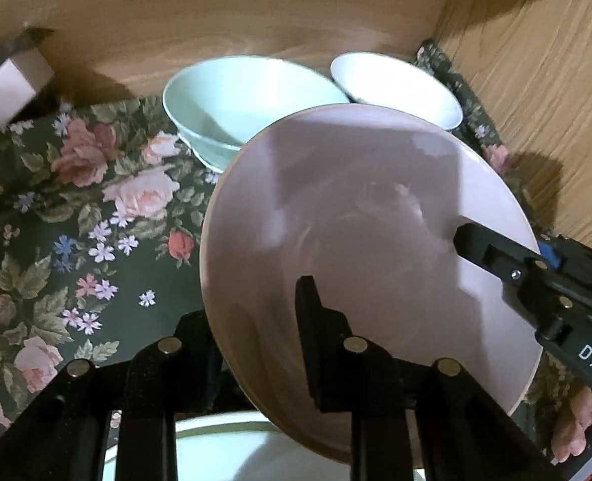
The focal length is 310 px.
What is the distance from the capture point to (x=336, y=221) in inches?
6.22

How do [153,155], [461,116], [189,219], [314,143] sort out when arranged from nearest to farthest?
1. [314,143]
2. [189,219]
3. [153,155]
4. [461,116]

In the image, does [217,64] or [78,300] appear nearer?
[78,300]

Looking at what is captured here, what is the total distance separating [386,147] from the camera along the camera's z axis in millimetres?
153

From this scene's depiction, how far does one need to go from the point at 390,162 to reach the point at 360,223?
0.037 metres

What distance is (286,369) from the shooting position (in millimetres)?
101

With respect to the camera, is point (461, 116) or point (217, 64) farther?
point (461, 116)

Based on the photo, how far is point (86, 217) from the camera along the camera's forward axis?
0.571ft

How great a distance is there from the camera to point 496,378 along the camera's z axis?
0.108 m

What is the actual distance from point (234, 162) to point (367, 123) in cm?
7.4

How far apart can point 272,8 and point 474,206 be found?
9.21 inches

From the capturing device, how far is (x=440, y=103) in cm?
29.3

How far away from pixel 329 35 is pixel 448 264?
0.257 meters

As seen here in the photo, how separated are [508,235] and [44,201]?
0.300 m

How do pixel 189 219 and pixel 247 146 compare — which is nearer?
pixel 247 146

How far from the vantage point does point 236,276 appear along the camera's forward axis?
105mm

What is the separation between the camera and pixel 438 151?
15.1 cm

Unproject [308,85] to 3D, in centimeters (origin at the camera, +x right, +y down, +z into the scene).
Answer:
(1.4, -13.9, 25.4)

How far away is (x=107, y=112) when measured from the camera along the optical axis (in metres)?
0.177

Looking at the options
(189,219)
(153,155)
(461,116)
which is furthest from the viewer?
(461,116)

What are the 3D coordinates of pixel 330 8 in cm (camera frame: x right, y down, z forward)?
(4.1, -22.6, 24.0)

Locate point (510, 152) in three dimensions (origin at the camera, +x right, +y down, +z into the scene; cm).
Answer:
(24.9, -9.1, 28.0)

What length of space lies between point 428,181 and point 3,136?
0.255 m
